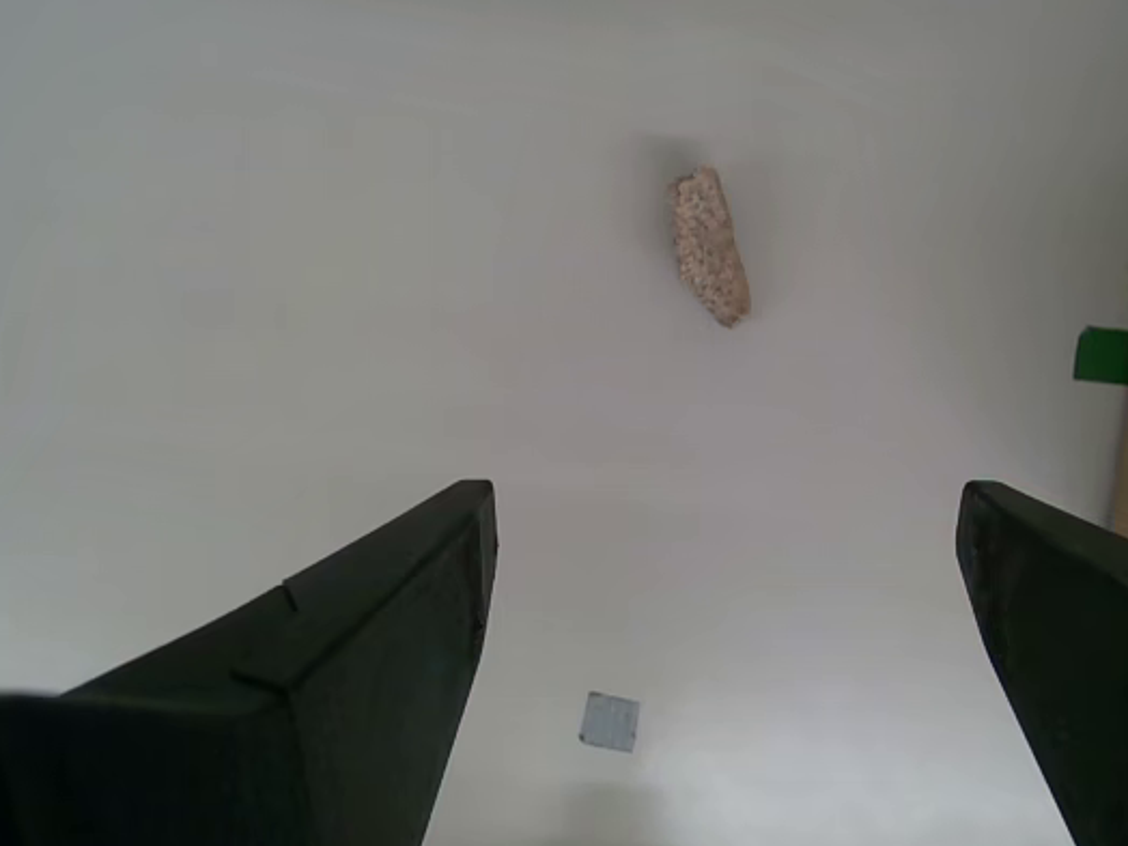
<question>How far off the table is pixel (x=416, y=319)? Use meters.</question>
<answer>0.00</answer>
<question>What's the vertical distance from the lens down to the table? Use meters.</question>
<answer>0.38</answer>
